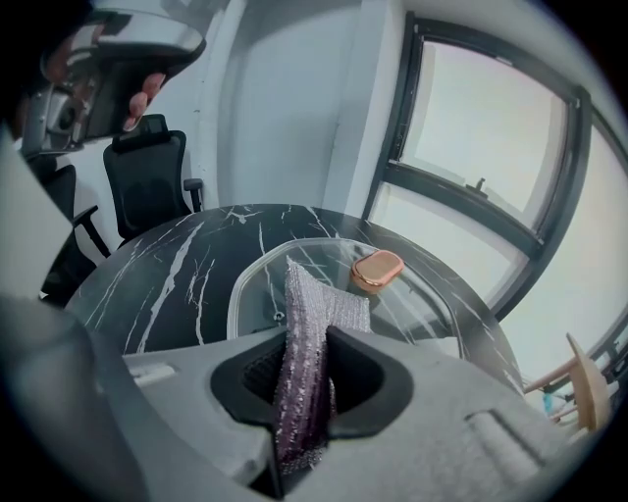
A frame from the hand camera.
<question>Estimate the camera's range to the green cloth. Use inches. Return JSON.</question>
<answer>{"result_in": null}</answer>
